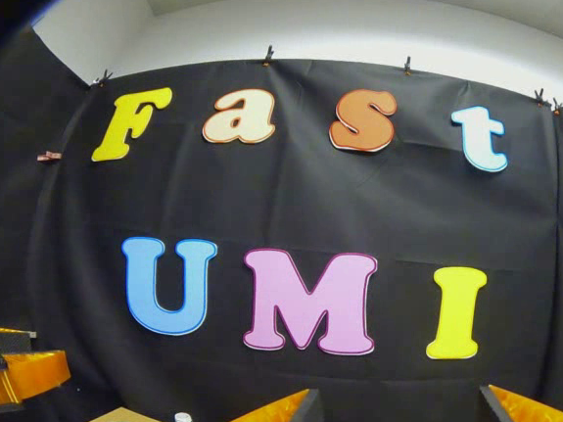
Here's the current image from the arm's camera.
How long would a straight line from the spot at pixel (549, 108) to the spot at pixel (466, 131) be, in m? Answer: Approximately 0.499m.
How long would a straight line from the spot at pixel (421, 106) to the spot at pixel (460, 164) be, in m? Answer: Approximately 0.284m.
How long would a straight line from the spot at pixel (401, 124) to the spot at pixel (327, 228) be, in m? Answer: Approximately 0.466m.
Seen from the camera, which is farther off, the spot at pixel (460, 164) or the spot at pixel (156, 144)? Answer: The spot at pixel (156, 144).
